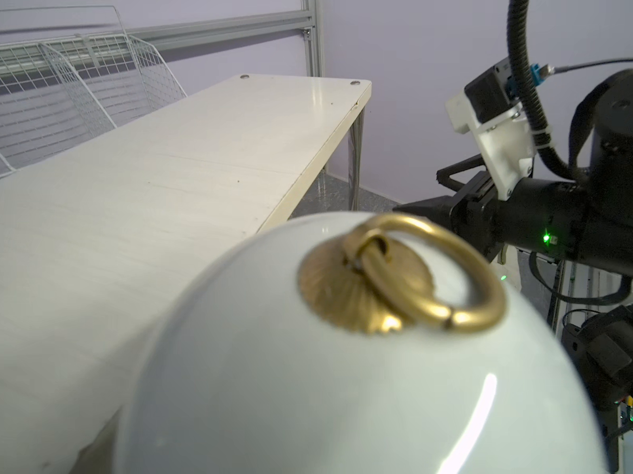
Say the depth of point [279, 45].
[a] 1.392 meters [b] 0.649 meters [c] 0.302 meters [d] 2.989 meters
b
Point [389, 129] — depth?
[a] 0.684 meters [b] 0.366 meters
a
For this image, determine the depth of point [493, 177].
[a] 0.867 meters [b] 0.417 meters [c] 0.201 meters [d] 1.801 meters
c
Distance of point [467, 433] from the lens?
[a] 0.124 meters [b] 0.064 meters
b
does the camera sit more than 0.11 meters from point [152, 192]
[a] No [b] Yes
b
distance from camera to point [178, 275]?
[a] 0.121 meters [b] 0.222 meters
a
